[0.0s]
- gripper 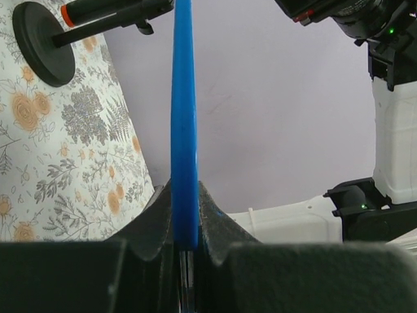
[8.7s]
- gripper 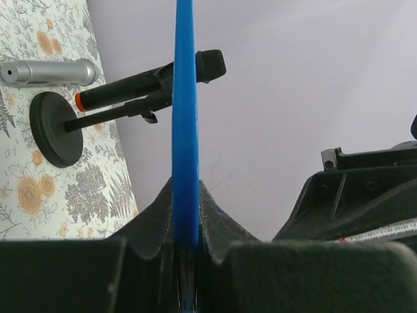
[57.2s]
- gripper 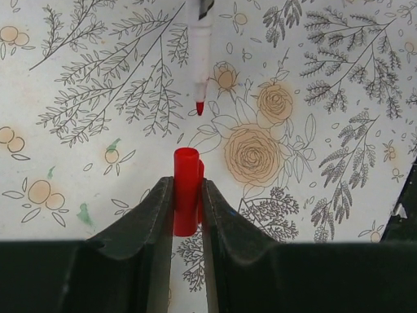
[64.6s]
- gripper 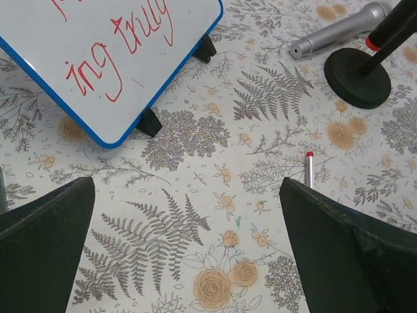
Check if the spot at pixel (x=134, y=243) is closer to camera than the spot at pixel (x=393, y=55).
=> Yep
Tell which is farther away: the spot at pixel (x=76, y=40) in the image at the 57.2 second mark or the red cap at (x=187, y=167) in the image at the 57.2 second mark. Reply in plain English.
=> Farther: the spot at pixel (x=76, y=40) in the image at the 57.2 second mark
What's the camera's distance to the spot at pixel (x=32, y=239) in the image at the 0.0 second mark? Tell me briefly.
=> Somewhere near 31.5 cm.
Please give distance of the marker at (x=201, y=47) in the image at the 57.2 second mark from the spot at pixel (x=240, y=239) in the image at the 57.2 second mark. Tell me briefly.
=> Estimated: 6.9 cm.
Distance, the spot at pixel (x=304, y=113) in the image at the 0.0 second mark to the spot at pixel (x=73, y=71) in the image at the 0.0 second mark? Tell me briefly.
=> Around 52.8 cm.
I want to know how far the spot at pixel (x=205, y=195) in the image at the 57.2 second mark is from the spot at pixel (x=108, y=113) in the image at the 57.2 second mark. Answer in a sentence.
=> I'd say 9.7 cm.
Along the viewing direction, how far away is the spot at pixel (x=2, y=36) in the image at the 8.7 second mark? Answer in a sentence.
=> Its depth is about 39.1 cm.
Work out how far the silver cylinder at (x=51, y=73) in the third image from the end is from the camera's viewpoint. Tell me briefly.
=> Maybe 43.5 cm.
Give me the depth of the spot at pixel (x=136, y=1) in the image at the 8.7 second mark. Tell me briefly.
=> Roughly 78.0 cm.
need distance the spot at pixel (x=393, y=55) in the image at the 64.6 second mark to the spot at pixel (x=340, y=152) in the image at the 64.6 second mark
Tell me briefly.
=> Best guess: 27.1 cm.
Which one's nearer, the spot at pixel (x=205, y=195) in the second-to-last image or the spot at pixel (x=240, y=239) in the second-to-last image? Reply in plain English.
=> Going with the spot at pixel (x=240, y=239) in the second-to-last image.
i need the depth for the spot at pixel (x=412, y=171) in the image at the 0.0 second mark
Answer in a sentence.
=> Its depth is about 44.0 cm.
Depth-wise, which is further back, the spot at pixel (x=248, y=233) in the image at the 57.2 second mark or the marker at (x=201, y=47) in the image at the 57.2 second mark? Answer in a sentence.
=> My answer is the marker at (x=201, y=47) in the image at the 57.2 second mark.
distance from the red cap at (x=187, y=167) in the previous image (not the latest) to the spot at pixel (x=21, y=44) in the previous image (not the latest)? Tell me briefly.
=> ~13.0 cm
